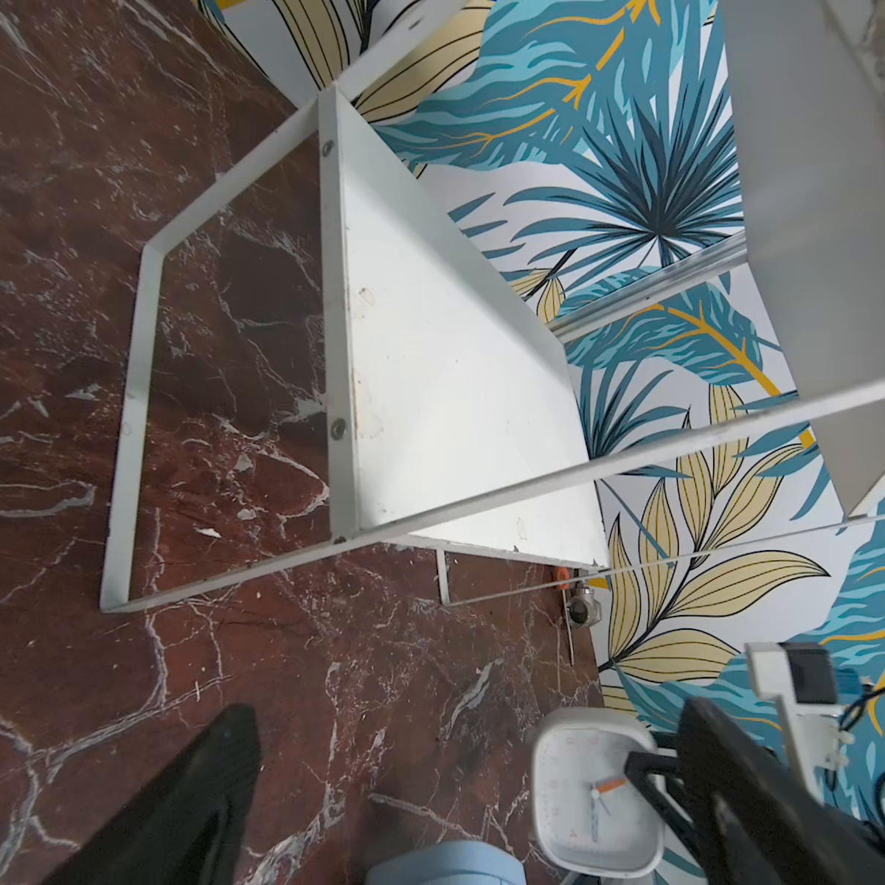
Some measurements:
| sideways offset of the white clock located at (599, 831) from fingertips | right: 9.7 centimetres |
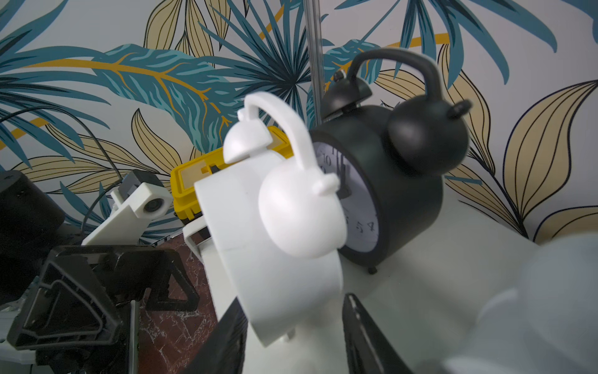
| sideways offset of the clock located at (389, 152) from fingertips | right: 4.4 centimetres |
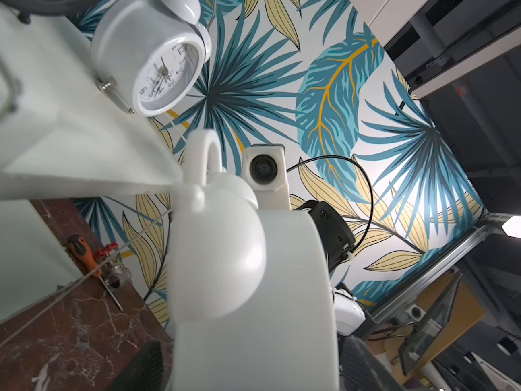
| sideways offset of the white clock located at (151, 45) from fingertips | left: 7.2 centimetres |
